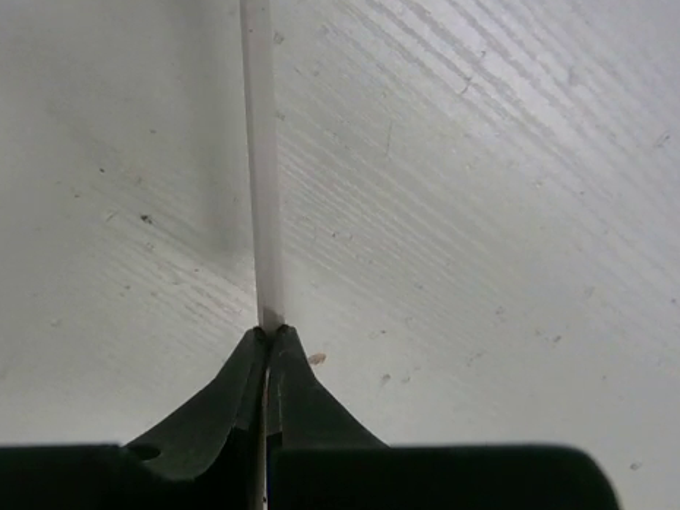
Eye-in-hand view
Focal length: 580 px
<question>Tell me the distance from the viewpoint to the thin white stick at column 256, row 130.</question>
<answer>Approx. 16.1 cm.</answer>
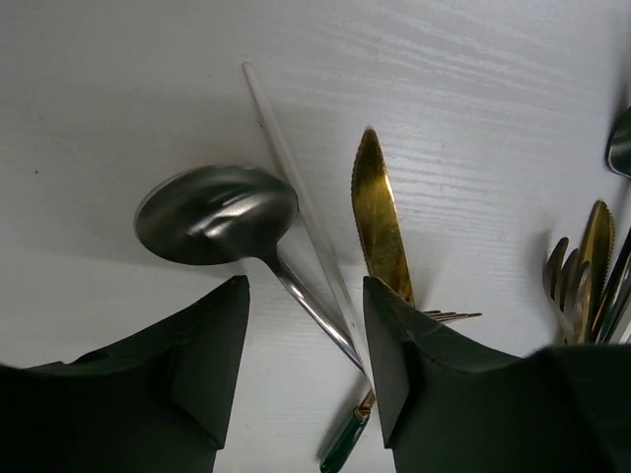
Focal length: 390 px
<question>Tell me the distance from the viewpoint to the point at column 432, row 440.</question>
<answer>Approx. 6.4 cm.</answer>
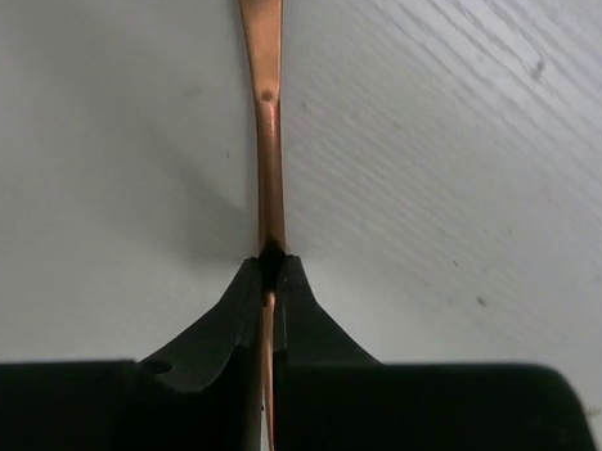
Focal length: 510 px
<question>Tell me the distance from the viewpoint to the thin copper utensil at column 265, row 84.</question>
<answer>Approx. 13.0 cm.</answer>
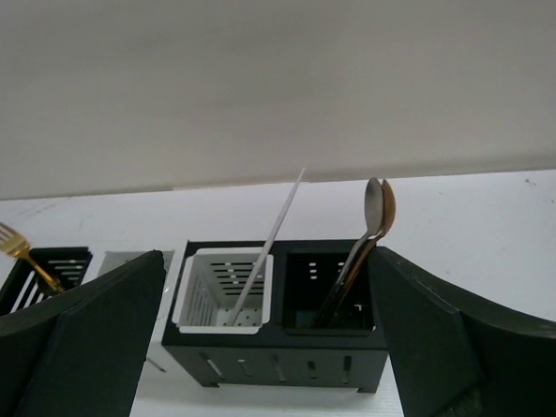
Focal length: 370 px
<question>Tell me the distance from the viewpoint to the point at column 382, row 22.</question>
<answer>Approx. 40.7 cm.</answer>
